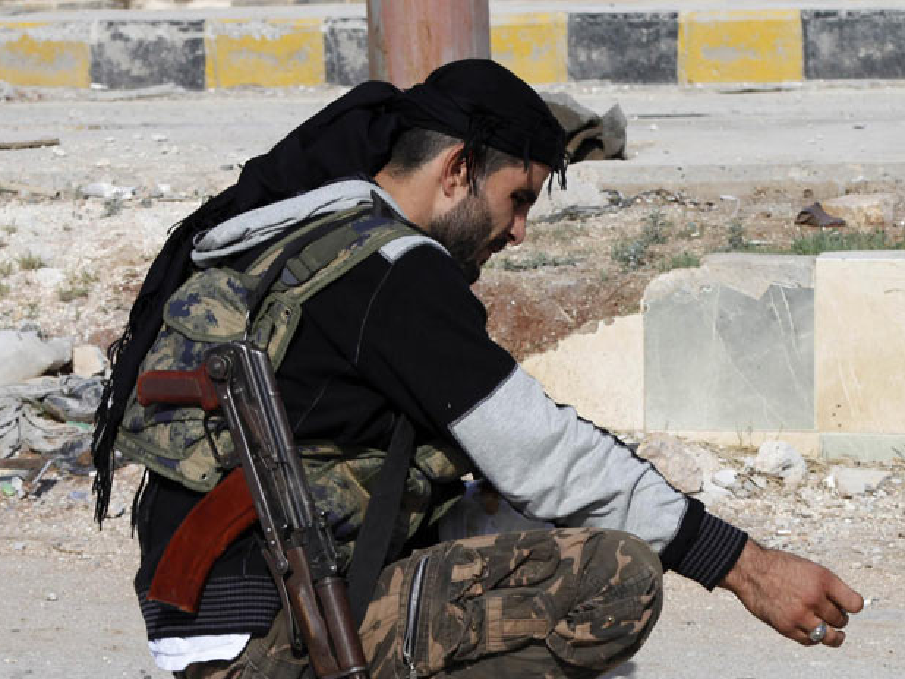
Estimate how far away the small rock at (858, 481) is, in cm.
618.0
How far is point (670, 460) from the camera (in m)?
6.13
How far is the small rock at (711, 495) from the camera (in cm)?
610.5
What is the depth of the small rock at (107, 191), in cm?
855.5
